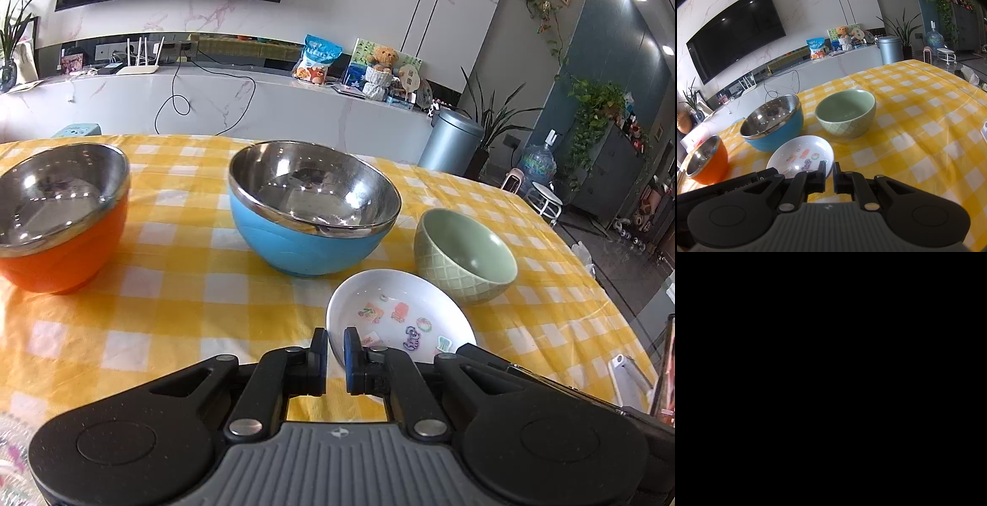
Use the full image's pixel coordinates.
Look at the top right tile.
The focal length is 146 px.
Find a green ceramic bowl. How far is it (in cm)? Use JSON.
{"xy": [846, 112], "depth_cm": 25.3}
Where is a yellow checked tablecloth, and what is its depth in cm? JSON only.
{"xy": [919, 116], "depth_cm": 21.6}
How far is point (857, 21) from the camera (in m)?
1.274
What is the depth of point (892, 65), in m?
0.437
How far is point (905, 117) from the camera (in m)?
0.226
